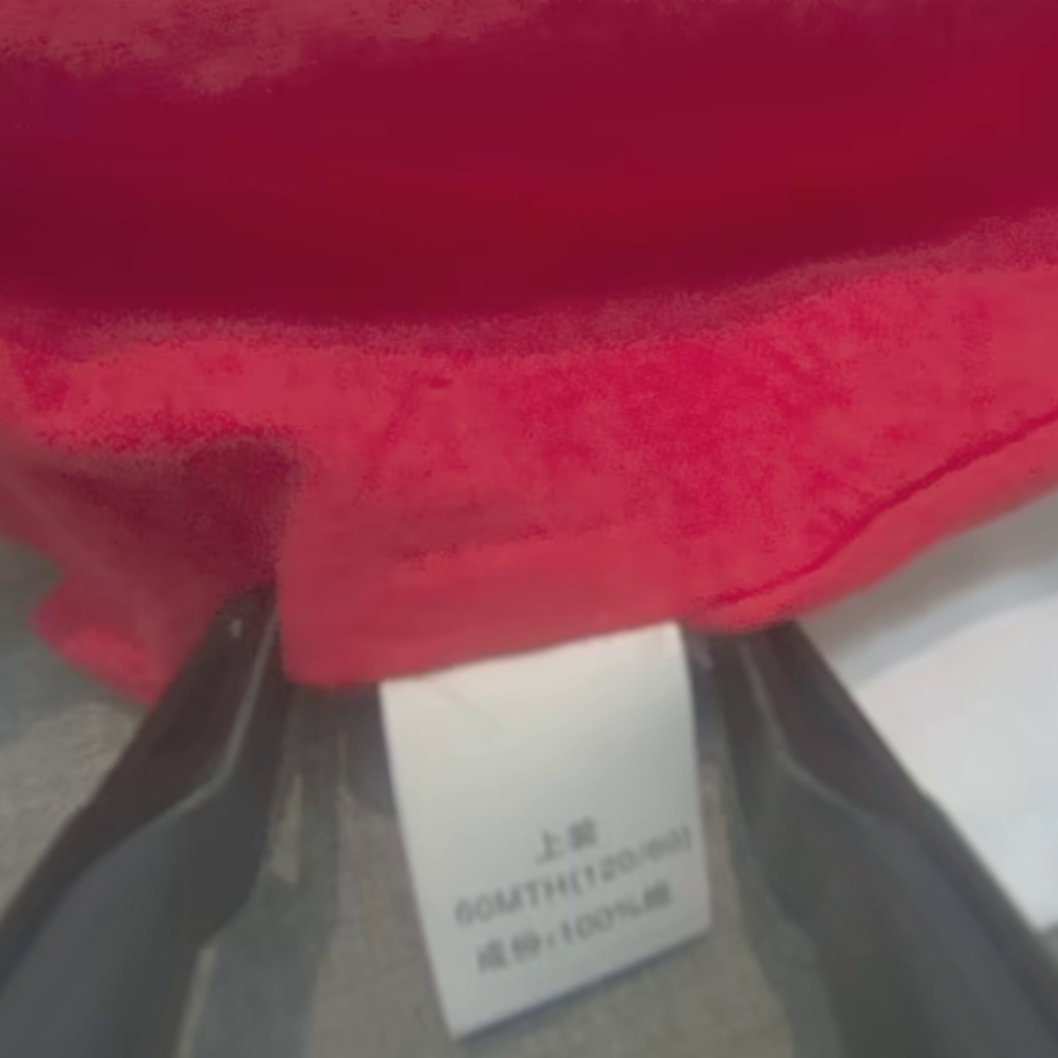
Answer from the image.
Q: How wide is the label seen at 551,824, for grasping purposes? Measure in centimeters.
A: 2.5 cm
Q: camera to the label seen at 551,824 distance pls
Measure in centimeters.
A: 8.8 cm
